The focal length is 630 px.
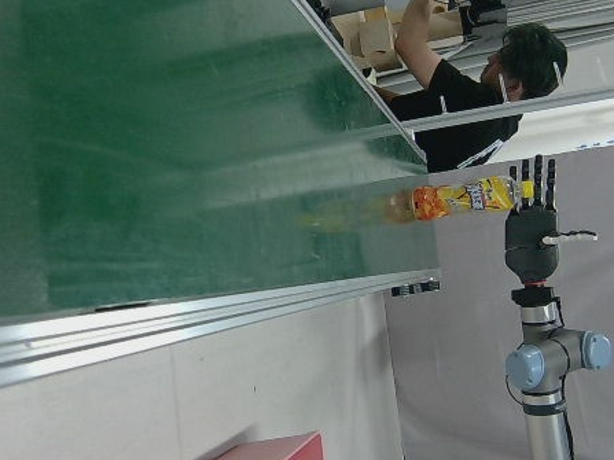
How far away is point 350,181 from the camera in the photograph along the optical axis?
27.26 inches

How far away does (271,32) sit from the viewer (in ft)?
1.579

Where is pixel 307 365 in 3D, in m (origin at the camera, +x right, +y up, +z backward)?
(0.001, -0.228, -1.072)

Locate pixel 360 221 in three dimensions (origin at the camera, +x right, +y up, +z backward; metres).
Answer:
(0.061, 0.009, -0.721)

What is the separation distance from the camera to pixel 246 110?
16.16 inches

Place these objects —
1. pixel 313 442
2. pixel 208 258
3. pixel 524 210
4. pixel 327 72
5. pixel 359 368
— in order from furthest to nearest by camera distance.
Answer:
pixel 359 368
pixel 524 210
pixel 313 442
pixel 327 72
pixel 208 258

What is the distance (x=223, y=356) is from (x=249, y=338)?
0.265ft

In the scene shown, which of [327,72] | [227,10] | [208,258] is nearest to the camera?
[208,258]

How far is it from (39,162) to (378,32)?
1.839 m

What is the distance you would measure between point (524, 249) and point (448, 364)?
506mm

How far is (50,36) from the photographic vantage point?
23.0cm

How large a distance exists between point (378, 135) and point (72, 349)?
0.733 meters

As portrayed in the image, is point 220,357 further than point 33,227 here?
Yes

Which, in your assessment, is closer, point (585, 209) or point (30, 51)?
point (30, 51)

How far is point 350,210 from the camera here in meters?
0.674

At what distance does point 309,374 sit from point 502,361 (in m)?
0.758

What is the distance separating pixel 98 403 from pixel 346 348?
813 mm

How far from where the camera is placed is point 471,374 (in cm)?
166.1

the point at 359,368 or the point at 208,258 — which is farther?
the point at 359,368

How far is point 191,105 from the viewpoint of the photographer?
0.333 meters

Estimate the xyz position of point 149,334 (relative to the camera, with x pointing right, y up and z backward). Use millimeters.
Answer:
(-65, -43, -269)

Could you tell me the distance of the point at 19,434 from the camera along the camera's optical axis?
1.553 feet

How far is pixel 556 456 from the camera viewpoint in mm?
1162
